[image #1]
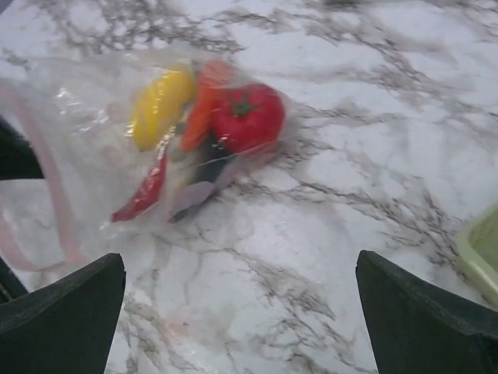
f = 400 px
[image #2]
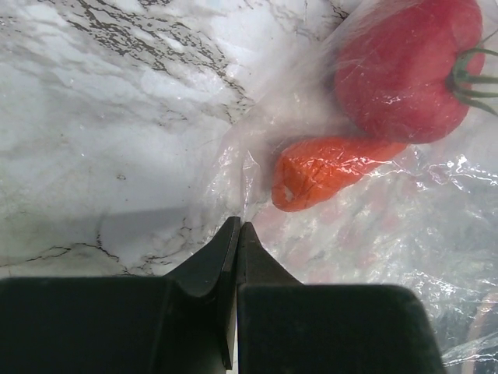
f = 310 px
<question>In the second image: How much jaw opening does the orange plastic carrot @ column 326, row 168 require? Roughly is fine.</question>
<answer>3 cm</answer>
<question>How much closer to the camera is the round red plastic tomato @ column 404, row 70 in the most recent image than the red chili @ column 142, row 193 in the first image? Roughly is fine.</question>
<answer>23 cm</answer>
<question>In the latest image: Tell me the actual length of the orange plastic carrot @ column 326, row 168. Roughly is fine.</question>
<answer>7 cm</answer>
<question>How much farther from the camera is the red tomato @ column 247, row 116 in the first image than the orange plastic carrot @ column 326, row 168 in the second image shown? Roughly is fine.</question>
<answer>25 cm</answer>
